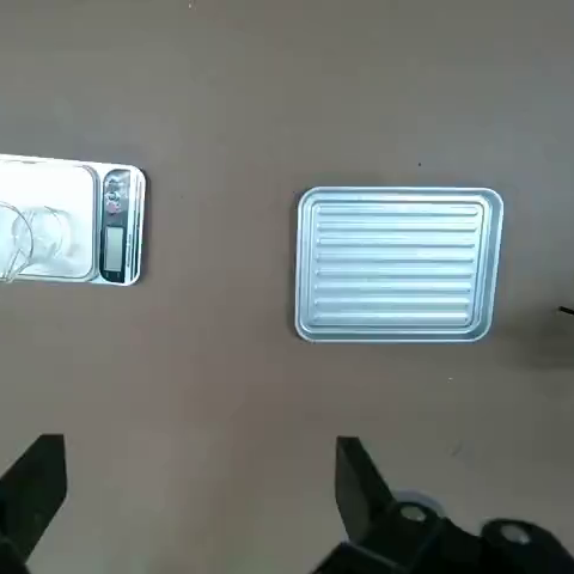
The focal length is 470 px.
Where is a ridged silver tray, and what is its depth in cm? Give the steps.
Location: (397, 262)
Edges: (297, 264), (496, 264)
Size in pixels = 496 - 297 = 199 px
True size ≈ 25.6 cm
Distance from the camera = focal length * true size / size in pixels = 470 * 25.6 / 199 = 60.5 cm
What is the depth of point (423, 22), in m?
0.545
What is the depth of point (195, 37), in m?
0.549
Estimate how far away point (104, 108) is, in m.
0.563
